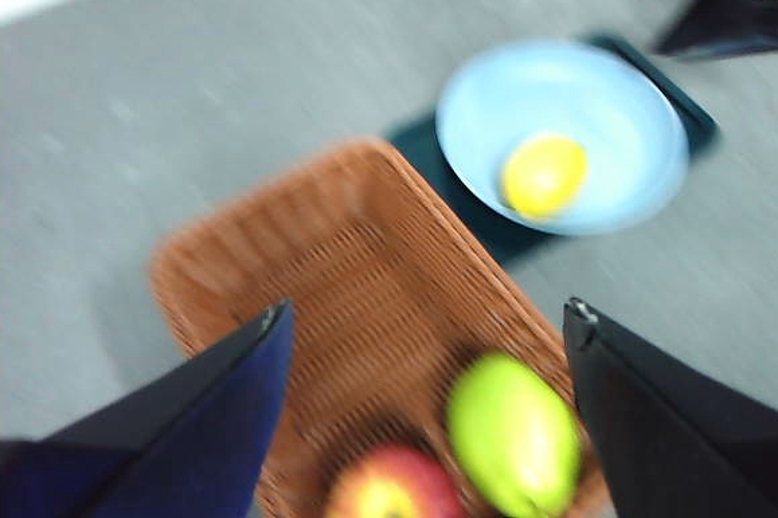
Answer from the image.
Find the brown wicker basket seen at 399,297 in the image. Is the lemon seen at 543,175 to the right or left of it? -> right
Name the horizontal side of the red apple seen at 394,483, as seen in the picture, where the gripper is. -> right
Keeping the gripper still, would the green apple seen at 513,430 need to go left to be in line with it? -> yep
